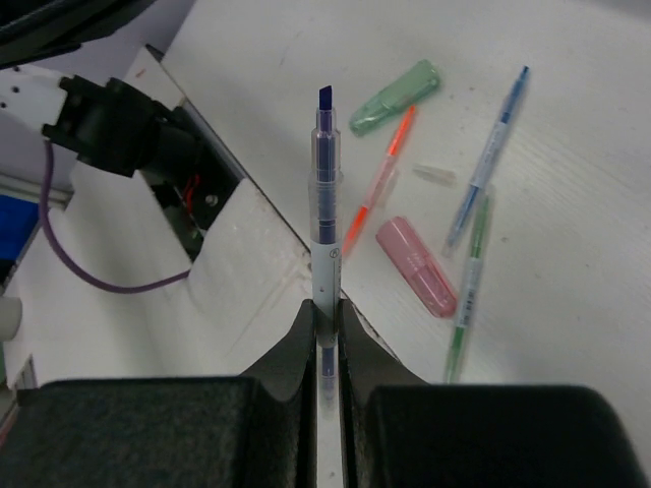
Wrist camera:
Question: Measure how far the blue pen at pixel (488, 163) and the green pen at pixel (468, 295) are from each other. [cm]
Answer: approximately 9.6 centimetres

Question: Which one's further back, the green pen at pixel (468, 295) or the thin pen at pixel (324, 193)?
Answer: the green pen

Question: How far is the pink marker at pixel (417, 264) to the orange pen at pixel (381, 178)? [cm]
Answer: approximately 8.4 centimetres

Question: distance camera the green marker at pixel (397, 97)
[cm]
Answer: approximately 33.2 centimetres

